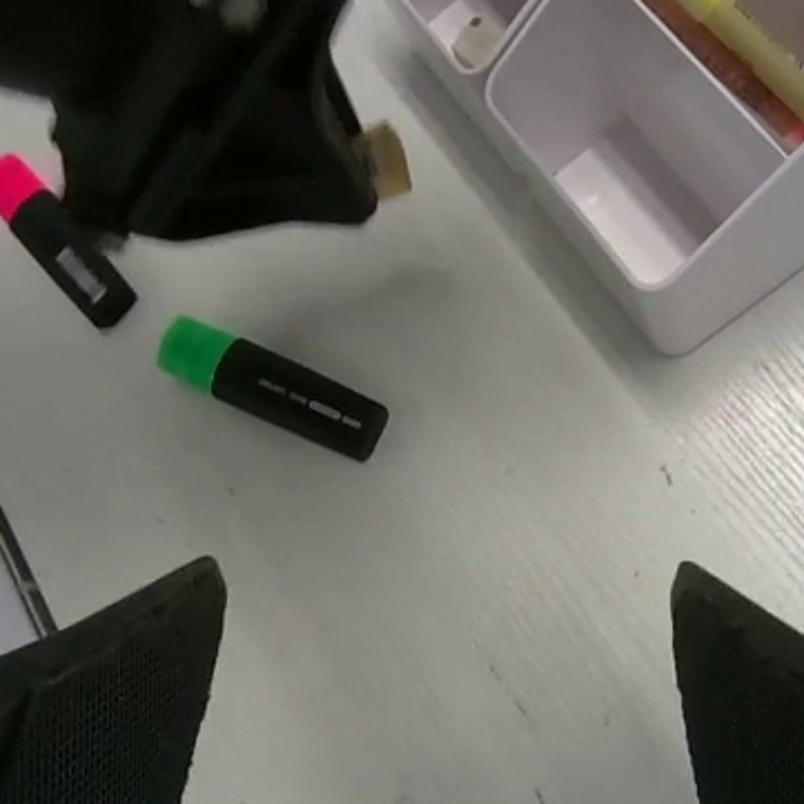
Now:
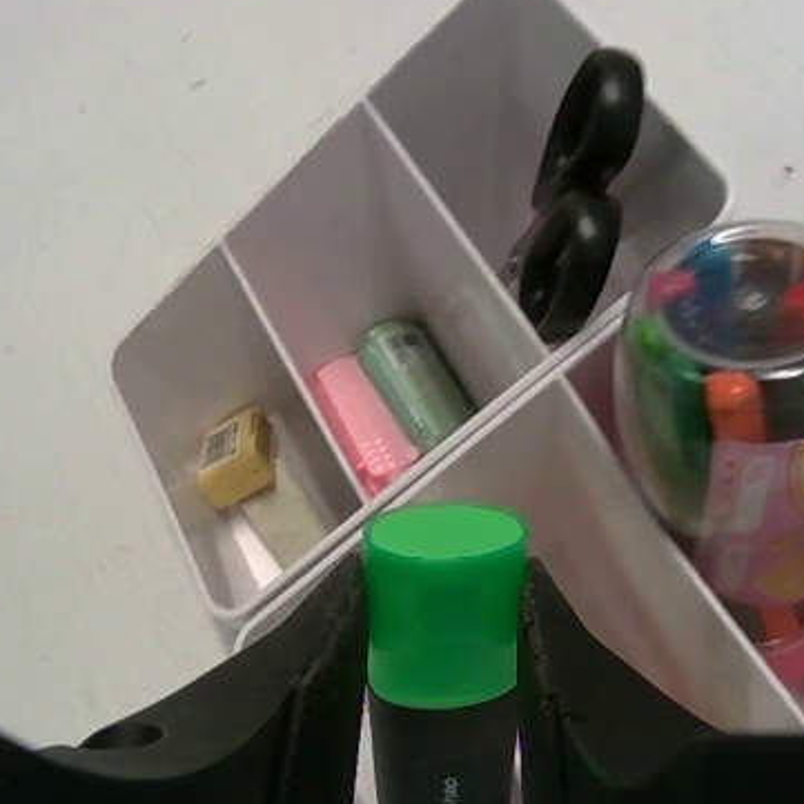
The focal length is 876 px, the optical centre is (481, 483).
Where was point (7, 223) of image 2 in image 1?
out of view
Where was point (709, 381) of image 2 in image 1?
out of view
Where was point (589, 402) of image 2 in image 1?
out of view
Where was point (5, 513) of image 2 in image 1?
hidden
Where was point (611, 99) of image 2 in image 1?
out of view
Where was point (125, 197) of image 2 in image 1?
out of view
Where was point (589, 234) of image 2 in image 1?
out of view
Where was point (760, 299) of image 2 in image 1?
out of view
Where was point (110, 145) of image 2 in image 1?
out of view
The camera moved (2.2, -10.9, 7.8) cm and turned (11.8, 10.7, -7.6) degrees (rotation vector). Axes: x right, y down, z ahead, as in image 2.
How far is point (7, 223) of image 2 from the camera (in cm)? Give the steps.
In image 1: out of view, so can't triangulate
Depth ~ 36.7 cm
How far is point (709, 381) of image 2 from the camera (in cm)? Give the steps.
In image 1: out of view, so can't triangulate
Depth ~ 14.0 cm
